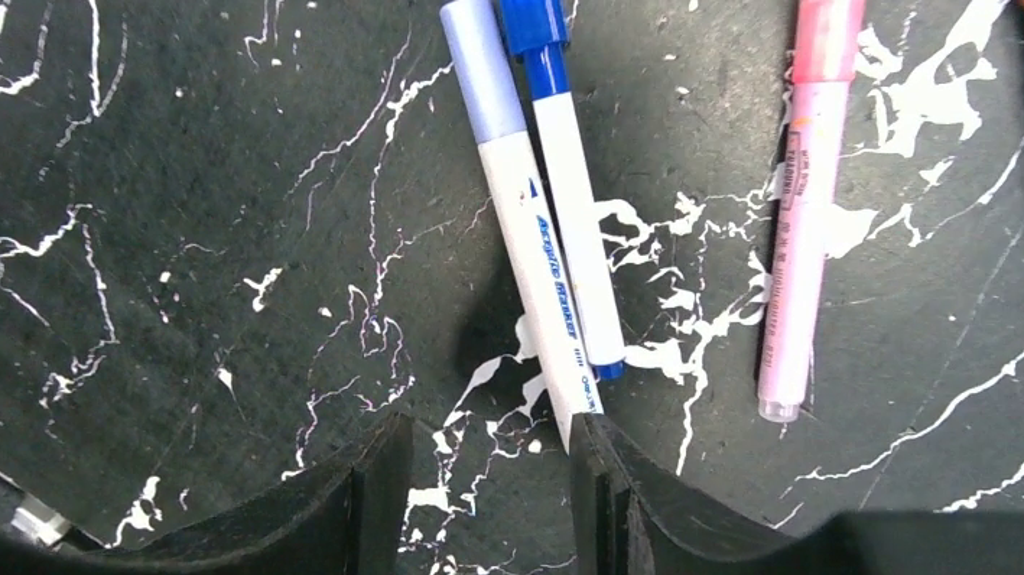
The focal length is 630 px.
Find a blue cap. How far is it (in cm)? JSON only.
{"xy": [478, 54], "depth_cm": 14.0}
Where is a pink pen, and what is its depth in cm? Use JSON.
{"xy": [813, 58], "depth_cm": 12.9}
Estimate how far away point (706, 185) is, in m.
0.151
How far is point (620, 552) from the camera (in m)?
0.092
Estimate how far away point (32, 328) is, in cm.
19.8
